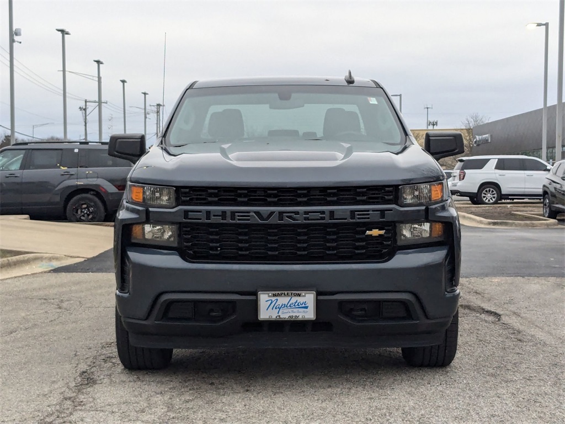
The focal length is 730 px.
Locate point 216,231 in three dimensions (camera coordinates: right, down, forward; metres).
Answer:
(-0.36, 0.10, 3.96)

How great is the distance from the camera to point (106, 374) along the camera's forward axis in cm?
446

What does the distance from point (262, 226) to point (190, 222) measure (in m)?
0.39

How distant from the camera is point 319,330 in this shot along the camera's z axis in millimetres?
4027

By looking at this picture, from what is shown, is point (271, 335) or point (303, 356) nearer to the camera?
point (271, 335)

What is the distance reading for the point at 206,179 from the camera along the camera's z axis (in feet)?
13.0

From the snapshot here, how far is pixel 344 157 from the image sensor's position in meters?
4.25

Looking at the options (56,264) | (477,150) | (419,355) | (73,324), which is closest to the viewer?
(419,355)

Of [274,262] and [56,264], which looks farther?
[56,264]

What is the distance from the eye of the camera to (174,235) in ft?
13.0

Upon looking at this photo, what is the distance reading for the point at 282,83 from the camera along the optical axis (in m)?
5.71

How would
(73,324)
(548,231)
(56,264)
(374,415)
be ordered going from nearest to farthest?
(374,415)
(73,324)
(56,264)
(548,231)

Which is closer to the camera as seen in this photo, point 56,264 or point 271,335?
point 271,335

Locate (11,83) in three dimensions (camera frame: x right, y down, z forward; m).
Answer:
(-12.24, -5.80, 32.94)

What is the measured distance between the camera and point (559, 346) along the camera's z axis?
5141 millimetres

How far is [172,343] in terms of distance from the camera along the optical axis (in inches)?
161

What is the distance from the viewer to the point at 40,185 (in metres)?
15.0

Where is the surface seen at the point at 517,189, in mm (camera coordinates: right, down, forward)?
(7910, -753, 24531)

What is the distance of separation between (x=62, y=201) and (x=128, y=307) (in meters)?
11.5

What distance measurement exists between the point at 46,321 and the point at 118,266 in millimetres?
2414

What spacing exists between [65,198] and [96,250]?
4263mm

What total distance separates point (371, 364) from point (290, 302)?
3.56 feet

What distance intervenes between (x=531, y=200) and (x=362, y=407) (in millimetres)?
26466
